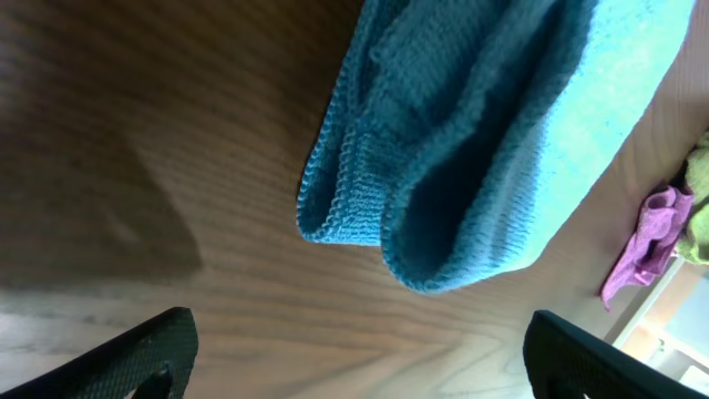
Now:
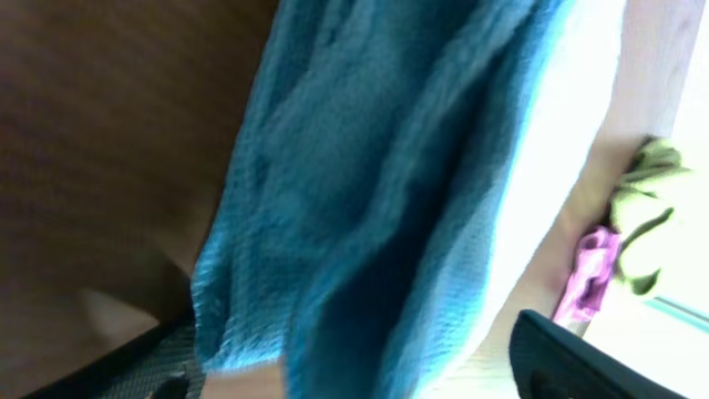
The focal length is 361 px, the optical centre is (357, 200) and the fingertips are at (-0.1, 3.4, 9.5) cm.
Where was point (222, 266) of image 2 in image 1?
[322, 169]
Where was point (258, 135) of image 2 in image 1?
[363, 54]
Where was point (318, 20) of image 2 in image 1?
out of view
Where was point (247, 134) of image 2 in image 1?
[349, 55]
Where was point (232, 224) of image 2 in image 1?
[334, 132]
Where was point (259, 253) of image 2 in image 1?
[359, 148]
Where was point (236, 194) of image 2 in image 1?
[339, 106]
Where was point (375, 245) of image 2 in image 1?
[458, 141]
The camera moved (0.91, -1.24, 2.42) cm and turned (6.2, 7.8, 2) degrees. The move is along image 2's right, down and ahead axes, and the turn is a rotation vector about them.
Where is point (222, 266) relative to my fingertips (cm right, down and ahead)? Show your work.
Match in image 1: (322, 169)
Lens distortion: small
With the camera's turn undone = (322, 169) rotated by (-6.2, -7.8, -2) degrees = (271, 210)
Disparity in y = 210 − 266 = -56 px
Pixels from centre = 210 − 200 = 10 px
Depth = (focal length × move down − pixels from centre × move ahead) / disparity = (361 × (-1.24) − 10 × 2.42) / (-56) = (-447.64 − 24.2) / (-56) = -471.84 / (-56) = 8.4 cm
Right of the camera = (x − centre x) × depth / focal length = (222 − 357) × 8.4 / 361 = -3.1 cm
Down from the camera = (y − centre y) × depth / focal length = (266 − 200) × 8.4 / 361 = 1.5 cm
Offset = (right, down, depth) − fingertips = (-3.1, 1.5, 8.4) − (-0.1, 3.4, 9.5) = (-3.0, -1.9, -1.1) cm
If I closed now, would that point be between the fingertips? no
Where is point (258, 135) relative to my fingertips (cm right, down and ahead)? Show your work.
Match in image 1: (363, 54)
Lens distortion: small
With the camera's turn undone = (363, 54) rotated by (-6.2, -7.8, -2) degrees = (310, 98)
Disparity in x = 310 − 258 = 52 px
Pixels from centre = 310 − 357 = -47 px
Depth = (focal length × move right − pixels from centre × move ahead) / disparity = (361 × 0.91 − (-47) × 2.42) / 52 = (328.51 − (-113.74)) / 52 = 442.25 / 52 = 8.5 cm
Right of the camera = (x − centre x) × depth / focal length = (258 − 357) × 8.5 / 361 = -2.3 cm
Down from the camera = (y − centre y) × depth / focal length = (135 − 200) × 8.5 / 361 = -1.5 cm
Offset = (right, down, depth) − fingertips = (-2.3, -1.5, 8.5) − (-0.1, 3.4, 9.5) = (-2.2, -4.9, -1.0) cm
If I closed now, would that point be between the fingertips? no
